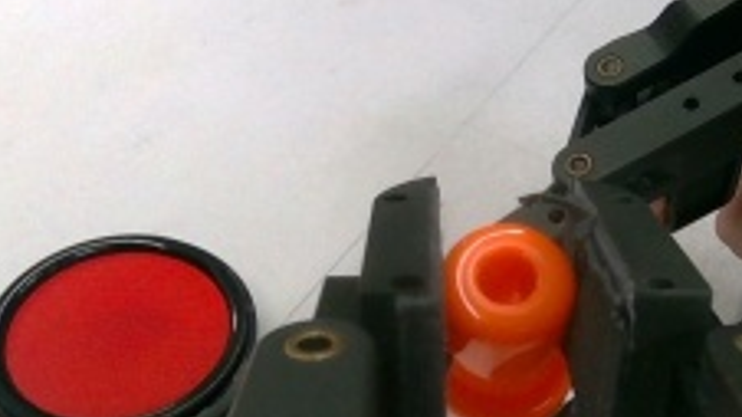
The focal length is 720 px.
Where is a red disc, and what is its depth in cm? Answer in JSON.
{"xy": [123, 329], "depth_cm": 18.7}
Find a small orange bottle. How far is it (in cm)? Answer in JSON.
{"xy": [507, 270], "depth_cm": 10.3}
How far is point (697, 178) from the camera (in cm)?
14.3
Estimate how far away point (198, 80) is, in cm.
27.5
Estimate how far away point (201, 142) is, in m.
0.253
